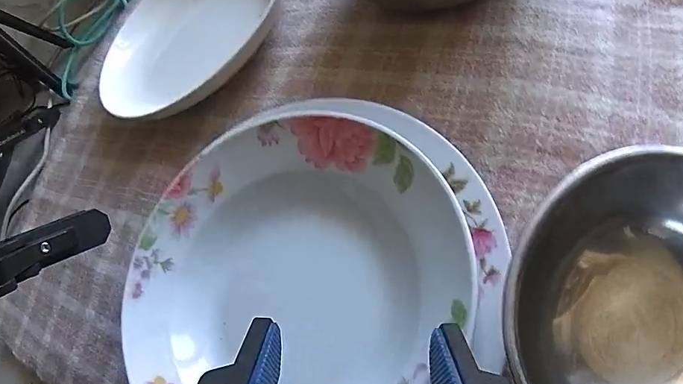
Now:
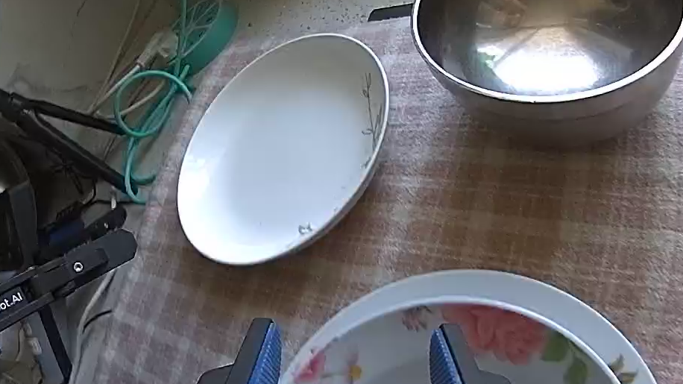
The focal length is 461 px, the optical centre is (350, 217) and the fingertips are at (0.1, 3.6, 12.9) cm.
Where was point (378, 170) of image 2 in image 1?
[267, 42]
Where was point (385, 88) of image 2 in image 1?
out of view
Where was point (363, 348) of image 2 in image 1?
[224, 164]
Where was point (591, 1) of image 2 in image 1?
out of view
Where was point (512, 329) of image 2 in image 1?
[349, 137]
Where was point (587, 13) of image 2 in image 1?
out of view
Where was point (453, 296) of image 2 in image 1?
[302, 112]
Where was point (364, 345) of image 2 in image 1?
[225, 161]
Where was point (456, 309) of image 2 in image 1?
[301, 122]
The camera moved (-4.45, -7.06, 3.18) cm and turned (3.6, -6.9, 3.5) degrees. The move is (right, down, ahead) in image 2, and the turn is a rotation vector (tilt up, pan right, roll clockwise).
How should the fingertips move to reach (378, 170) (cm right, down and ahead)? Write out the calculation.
Match in image 1: (267, 42)
Lens distortion: too large to triangulate
Depth by eye ≈ 28.7 cm
Right of the camera = (x - centre x) * depth / focal length = (378 - 350) * 28.7 / 461 = 1.7 cm
Down from the camera = (y - centre y) * depth / focal length = (170 - 217) * 28.7 / 461 = -2.9 cm
From the fingertips = (right, down, depth) - fingertips = (1.7, -2.9, 28.7) - (0.1, 3.6, 12.9) = (1.6, -6.5, 15.8) cm
Would the fingertips close on that exact spot? no
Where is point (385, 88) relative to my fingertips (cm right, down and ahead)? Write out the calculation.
Match in image 1: out of view, so can't triangulate
Depth by eye ≈ 26.7 cm
Right of the camera ≈ 2.1 cm
Down from the camera ≈ -7.7 cm
From the fingertips = (right, down, depth) - fingertips = (2.1, -7.7, 26.7) - (0.1, 3.6, 12.9) = (2.0, -11.3, 13.8) cm
Would the fingertips close on that exact spot? no
